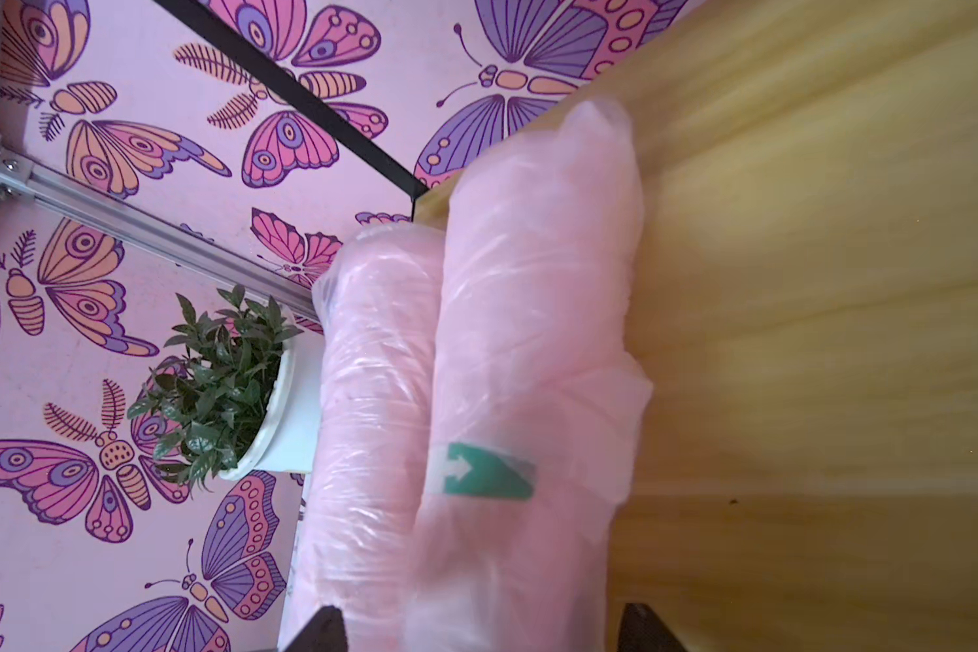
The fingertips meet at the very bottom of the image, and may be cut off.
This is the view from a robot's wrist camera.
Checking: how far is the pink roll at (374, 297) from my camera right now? ~15.1 cm
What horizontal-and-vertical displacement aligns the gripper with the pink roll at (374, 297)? 3.7 cm to the left / 4.4 cm up
